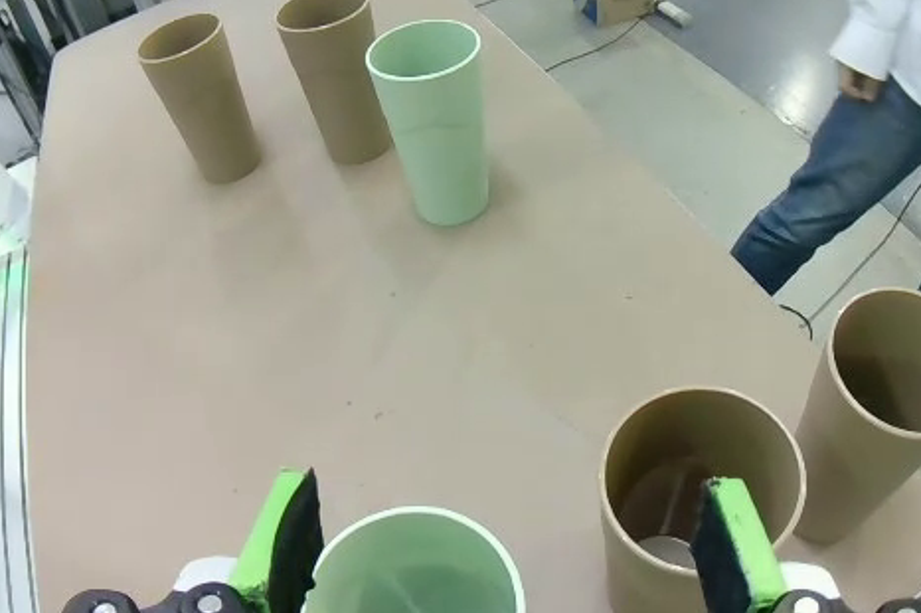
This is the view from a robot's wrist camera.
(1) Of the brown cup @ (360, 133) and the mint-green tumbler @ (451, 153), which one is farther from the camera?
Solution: The brown cup
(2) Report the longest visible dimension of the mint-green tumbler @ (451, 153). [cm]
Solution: 17.2 cm
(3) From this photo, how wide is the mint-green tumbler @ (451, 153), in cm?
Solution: 7.2 cm
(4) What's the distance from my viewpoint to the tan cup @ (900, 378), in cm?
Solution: 33.8 cm
